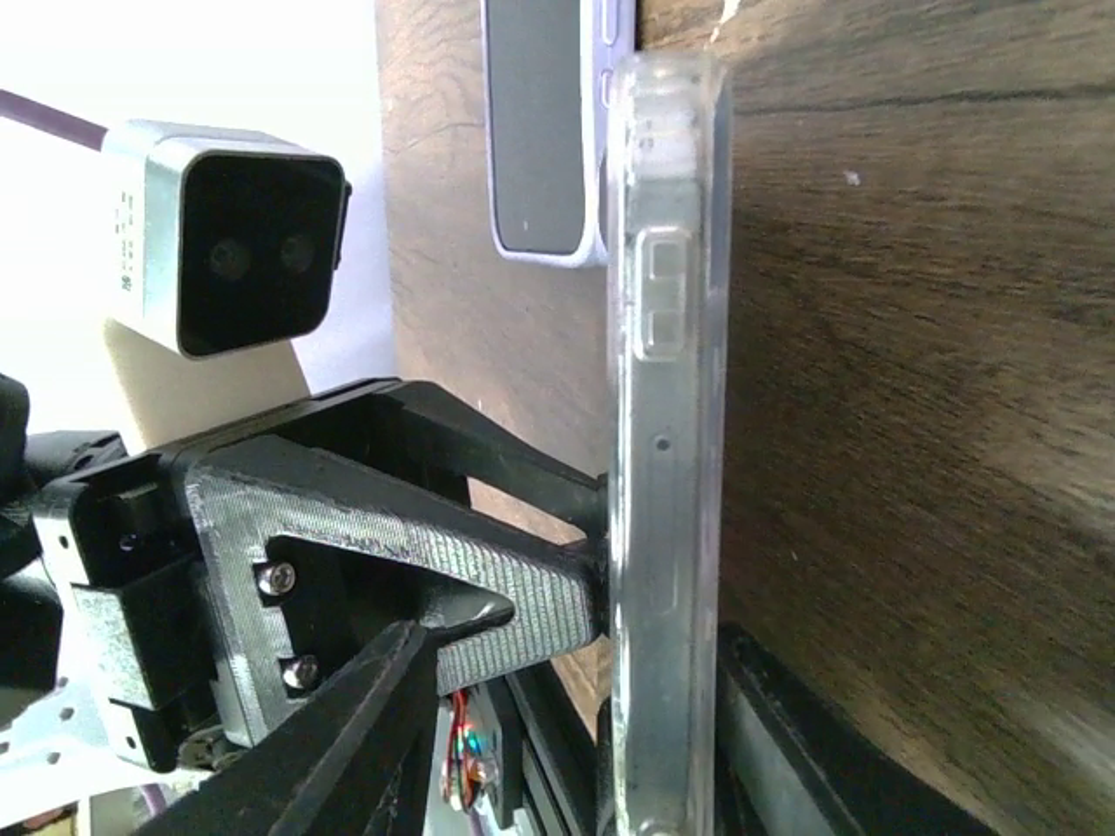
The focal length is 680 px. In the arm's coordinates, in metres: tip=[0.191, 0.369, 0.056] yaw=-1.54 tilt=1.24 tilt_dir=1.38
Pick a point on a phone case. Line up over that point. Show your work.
Phone case: at (671, 103)
Going straight down, the gripper lands at: (814, 613)
Gap right in the image ~ 0.014 m (as if seen from straight overhead; perspective puts the point's pixel left of the landing spot)
Gap up in the image ~ 0.071 m
Image right, in the arm's axes = (cos(yaw), sin(yaw)) = (cos(-1.54), sin(-1.54)) = (0.031, -1.000)
Image up, in the arm's axes = (-sin(yaw), cos(yaw)) = (1.000, 0.031)
Move = gap right * image right + gap up * image up = 0.014 * (0.031, -1.000) + 0.071 * (1.000, 0.031) = (0.071, -0.012) m
Target = tip + move = (0.191, 0.369) + (0.071, -0.012) = (0.262, 0.357) m
Distance to move = sqrt(0.071**2 + (-0.012)**2) = 0.072 m
Lined up before moving (within 0.02 m)? 0.072 >= 0.02, so no
